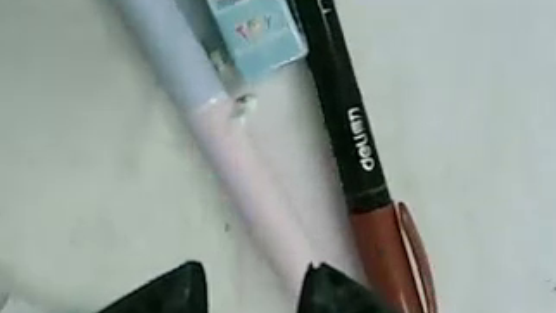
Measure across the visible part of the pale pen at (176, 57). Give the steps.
True size ≈ 1.3 cm
Opposite edges: (155, 70), (201, 43)
Size in pixels = √((201 − 155)² + (70 − 43)²) = 53 px
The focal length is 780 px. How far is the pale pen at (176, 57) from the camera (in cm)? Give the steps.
Depth = focal length × true size ÷ size in pixels = 780 × 1.3 ÷ 53 = 19.1 cm
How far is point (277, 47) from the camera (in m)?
0.18
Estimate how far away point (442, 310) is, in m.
0.20
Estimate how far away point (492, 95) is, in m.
0.19
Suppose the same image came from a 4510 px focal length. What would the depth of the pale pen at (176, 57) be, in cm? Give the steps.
Depth = focal length × true size ÷ size in pixels = 4510 × 1.3 ÷ 53 = 110.6 cm
